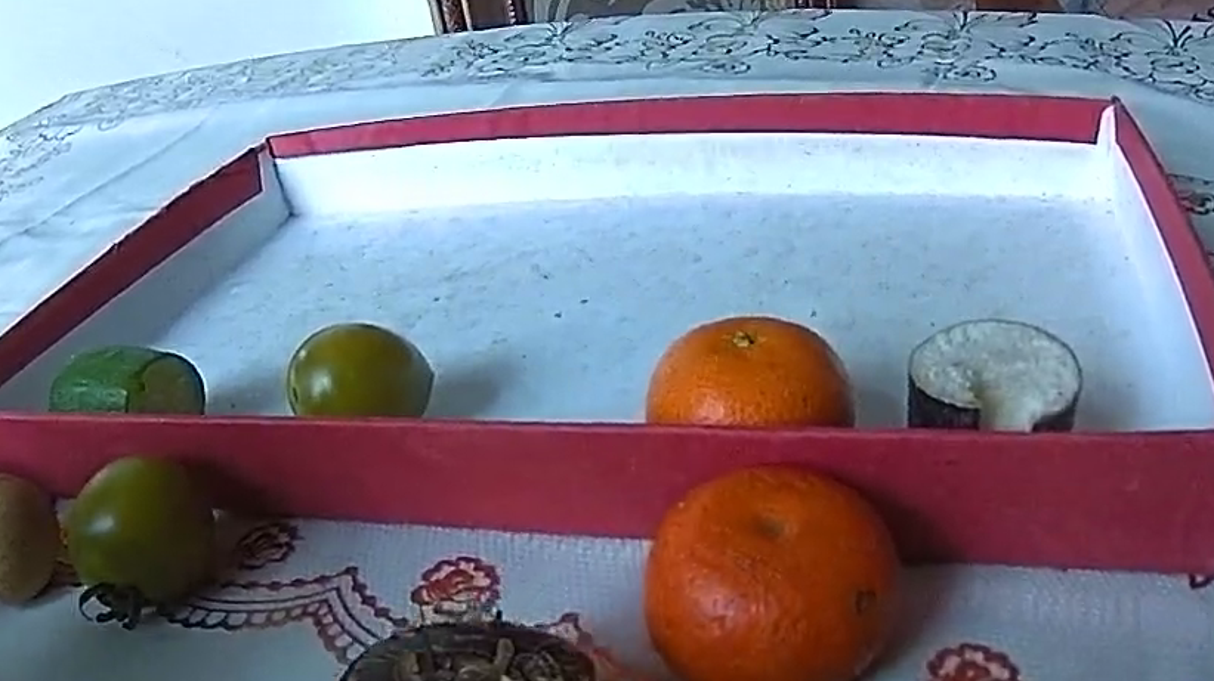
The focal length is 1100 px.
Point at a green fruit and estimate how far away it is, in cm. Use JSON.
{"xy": [345, 370], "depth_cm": 25.7}
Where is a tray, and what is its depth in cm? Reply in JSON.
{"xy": [541, 250], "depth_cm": 35.3}
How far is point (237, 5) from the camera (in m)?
0.94
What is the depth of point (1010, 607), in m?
0.19
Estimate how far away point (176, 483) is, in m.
0.24
